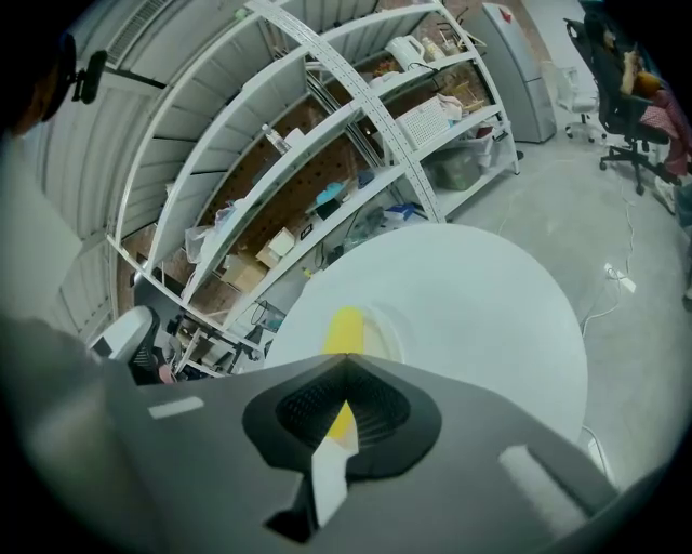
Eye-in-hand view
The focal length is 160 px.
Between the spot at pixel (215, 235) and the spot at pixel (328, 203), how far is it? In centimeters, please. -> Roughly 78.6 centimeters.
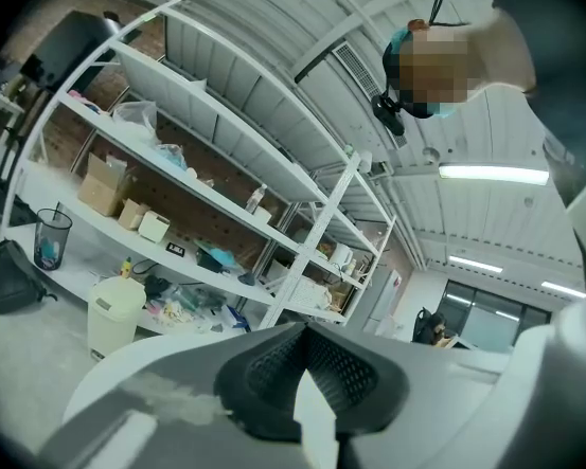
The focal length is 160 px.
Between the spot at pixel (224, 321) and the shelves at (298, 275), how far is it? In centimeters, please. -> Roughly 68.7 centimeters.
